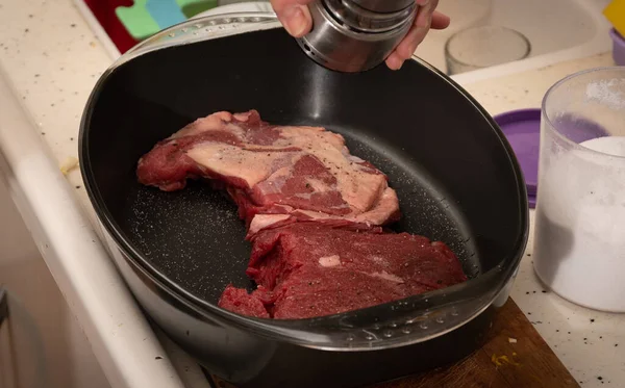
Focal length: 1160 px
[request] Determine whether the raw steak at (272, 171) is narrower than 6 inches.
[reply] Yes.
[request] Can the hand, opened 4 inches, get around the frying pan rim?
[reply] No.
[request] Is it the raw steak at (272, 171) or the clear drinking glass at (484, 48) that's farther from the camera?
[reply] The clear drinking glass.
